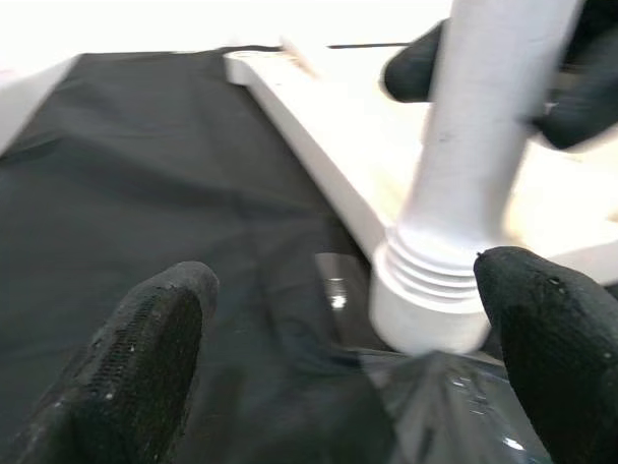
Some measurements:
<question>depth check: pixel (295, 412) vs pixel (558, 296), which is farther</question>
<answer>pixel (295, 412)</answer>
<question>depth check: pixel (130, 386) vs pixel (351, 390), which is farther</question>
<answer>pixel (351, 390)</answer>
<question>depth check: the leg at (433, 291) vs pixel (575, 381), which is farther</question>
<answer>leg at (433, 291)</answer>
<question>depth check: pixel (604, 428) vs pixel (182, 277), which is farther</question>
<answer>pixel (182, 277)</answer>
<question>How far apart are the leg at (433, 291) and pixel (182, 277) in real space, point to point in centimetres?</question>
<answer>12.2</answer>
